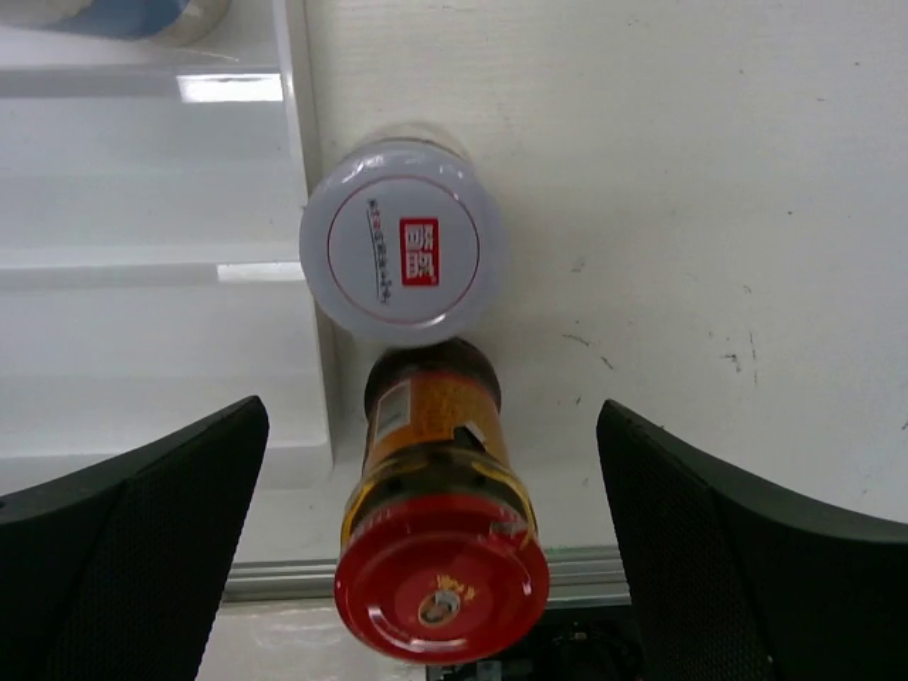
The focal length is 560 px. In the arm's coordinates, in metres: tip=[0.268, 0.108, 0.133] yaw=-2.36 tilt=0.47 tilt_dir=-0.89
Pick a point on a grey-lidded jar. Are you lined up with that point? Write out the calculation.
Grey-lidded jar: at (405, 248)
Going straight down, the gripper lands at: (429, 278)
Offset right in the image ~ -0.007 m
Offset up in the image ~ 0.036 m
Image right, in the arm's axes = (cos(yaw), sin(yaw)) = (cos(-2.36), sin(-2.36)) = (-0.710, -0.704)
Image up, in the arm's axes = (-sin(yaw), cos(yaw)) = (0.704, -0.710)
Move = offset right * image right + offset up * image up = -0.007 * (-0.710, -0.704) + 0.036 * (0.704, -0.710) = (0.030, -0.021) m
Goal = tip + move = (0.268, 0.108) + (0.030, -0.021) = (0.298, 0.087) m
Distance to move = sqrt(0.030**2 + (-0.021)**2) = 0.037 m
Lined up (within 0.02 m)? 0.037 >= 0.02, so no
